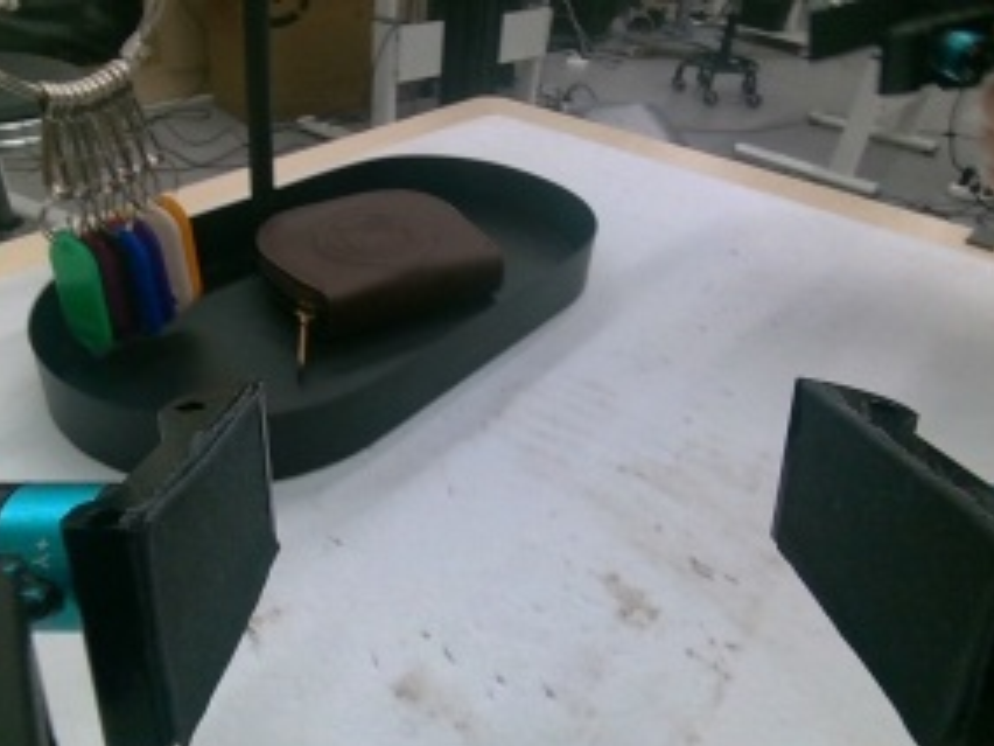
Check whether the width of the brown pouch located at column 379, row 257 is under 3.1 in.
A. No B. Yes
A.
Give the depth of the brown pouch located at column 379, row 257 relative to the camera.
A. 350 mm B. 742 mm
A.
